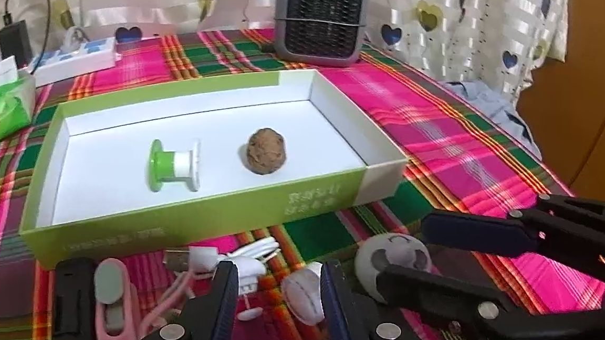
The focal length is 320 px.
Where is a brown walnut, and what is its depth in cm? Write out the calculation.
Pixel: (267, 159)
Edges: (266, 128), (266, 174)
Apparent span = 174 - 128 = 46 px
Actual span ≈ 3.2 cm
Distance = focal length * actual span / apparent span = 320 * 3.2 / 46 = 22.3 cm
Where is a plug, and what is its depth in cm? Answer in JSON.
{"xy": [249, 267], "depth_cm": 15.0}
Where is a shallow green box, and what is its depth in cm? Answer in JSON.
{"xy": [195, 230], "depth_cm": 17.2}
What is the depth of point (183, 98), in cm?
26.7
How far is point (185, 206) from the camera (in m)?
0.157
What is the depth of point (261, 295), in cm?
16.1
